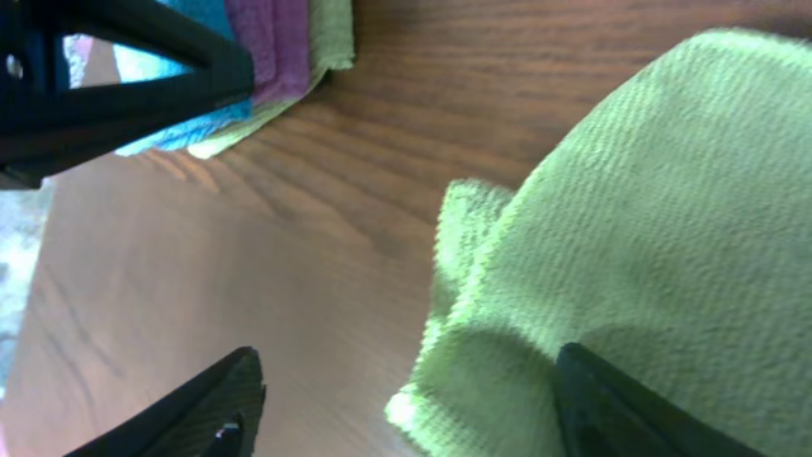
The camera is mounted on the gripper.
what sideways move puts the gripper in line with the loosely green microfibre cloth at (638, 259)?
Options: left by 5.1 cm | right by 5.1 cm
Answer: right by 5.1 cm
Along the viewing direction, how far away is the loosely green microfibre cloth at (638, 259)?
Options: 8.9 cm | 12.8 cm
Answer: 8.9 cm
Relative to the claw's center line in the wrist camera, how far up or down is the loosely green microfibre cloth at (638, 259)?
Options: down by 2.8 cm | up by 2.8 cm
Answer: up by 2.8 cm
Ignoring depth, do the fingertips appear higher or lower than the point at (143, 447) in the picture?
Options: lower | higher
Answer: higher
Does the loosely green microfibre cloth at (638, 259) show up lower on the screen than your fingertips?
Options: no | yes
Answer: no
